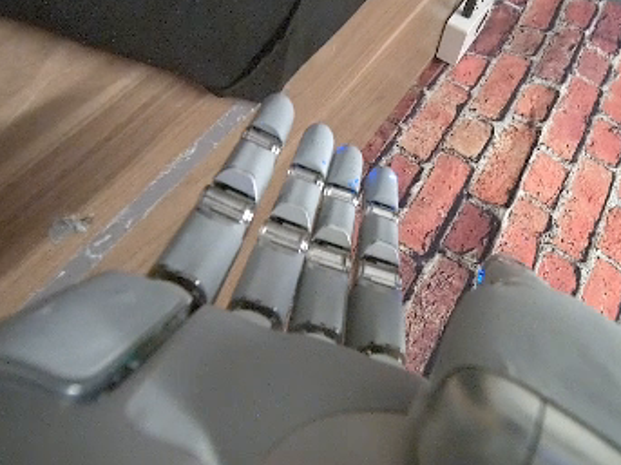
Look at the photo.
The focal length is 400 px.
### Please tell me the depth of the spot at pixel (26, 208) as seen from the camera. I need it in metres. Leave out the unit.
0.213

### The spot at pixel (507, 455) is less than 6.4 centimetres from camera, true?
Yep

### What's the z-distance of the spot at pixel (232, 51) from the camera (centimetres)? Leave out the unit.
24.7

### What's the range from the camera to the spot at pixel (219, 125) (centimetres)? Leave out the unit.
30.9

